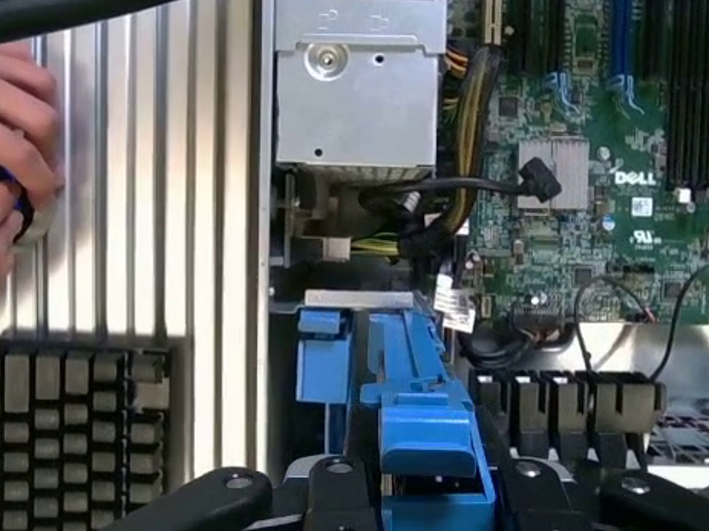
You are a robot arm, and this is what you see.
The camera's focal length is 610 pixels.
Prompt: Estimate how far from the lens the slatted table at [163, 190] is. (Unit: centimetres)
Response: 41.0

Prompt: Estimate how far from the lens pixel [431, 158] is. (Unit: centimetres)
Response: 23.4

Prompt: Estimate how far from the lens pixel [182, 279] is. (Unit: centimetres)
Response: 41.3

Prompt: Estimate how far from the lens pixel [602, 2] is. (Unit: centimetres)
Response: 37.0

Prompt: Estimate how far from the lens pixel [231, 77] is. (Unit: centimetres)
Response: 40.1

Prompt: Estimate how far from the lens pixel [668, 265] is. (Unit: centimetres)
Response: 38.2

